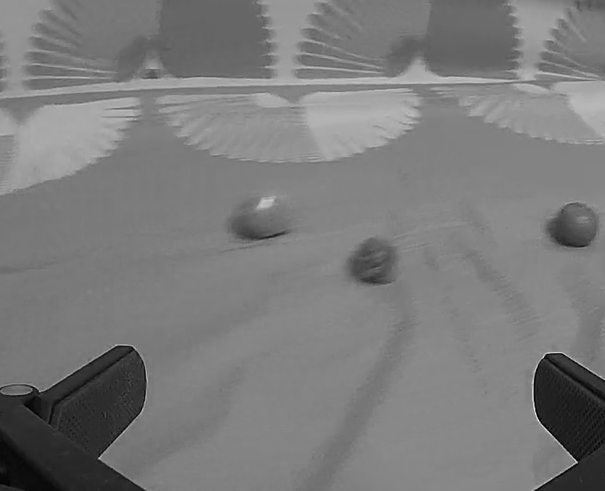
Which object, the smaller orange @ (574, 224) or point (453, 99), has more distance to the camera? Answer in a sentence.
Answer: My answer is point (453, 99).
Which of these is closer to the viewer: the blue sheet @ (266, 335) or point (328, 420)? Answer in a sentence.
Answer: I'd say point (328, 420).
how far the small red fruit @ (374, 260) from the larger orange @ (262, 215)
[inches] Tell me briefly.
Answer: Best guess: 3.7 in.
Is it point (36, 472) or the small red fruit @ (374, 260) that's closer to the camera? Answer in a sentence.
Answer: That's point (36, 472).
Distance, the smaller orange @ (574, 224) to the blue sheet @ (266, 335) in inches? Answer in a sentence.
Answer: It's about 9.9 in.
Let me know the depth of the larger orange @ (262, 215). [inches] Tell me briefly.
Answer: 17.6 in.
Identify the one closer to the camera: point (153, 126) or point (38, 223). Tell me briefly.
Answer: Going with point (38, 223).
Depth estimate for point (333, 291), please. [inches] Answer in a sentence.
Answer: That's 16.1 in.
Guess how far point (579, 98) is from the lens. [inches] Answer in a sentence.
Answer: It's roughly 25.4 in from the lens.
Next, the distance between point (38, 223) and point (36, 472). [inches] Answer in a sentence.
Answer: That's roughly 17.8 in.
